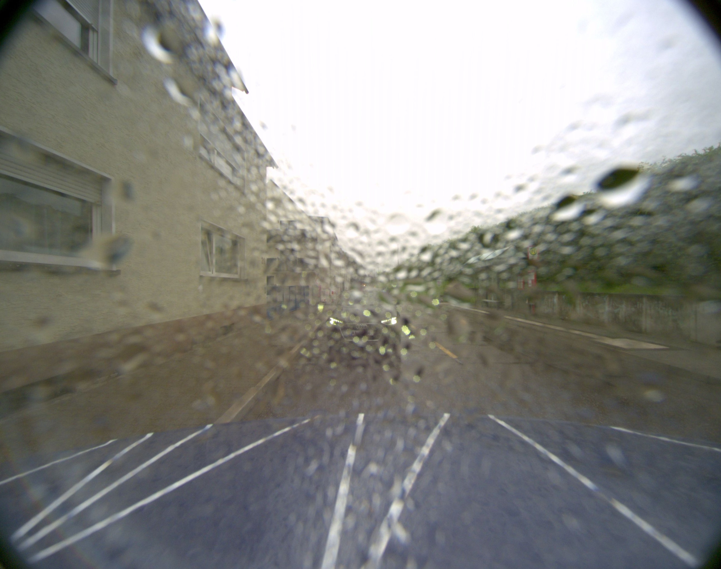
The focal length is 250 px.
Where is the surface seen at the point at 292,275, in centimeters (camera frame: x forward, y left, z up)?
(2649, 729, 120)

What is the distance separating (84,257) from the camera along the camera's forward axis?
3645 mm

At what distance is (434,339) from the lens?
24.4ft

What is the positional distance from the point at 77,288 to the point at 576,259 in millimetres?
15586

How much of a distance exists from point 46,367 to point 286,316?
10647mm

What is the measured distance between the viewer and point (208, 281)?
21.7 feet

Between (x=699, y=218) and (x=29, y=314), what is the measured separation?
1371 centimetres

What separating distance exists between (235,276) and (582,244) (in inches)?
541

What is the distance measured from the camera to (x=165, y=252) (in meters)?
4.88

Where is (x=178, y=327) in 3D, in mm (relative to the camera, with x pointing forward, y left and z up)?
(5214, 3781, -819)

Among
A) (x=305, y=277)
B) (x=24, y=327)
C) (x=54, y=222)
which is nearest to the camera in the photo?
(x=24, y=327)

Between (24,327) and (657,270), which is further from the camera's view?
(657,270)

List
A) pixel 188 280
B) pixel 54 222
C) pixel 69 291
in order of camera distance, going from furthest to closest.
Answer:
pixel 188 280
pixel 54 222
pixel 69 291

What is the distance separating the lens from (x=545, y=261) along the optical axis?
1345 centimetres

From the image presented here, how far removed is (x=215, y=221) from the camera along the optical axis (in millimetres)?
6649

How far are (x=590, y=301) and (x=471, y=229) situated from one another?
13347 millimetres

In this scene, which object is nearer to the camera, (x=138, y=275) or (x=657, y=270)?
(x=138, y=275)

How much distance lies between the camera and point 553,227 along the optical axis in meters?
12.2

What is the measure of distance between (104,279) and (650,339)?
461 inches

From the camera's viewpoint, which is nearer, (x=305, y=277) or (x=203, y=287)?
(x=203, y=287)

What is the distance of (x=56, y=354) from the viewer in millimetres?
3079

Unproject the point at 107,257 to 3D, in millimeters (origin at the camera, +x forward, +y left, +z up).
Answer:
(3754, 3775, 434)

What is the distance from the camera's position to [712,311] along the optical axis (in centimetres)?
543
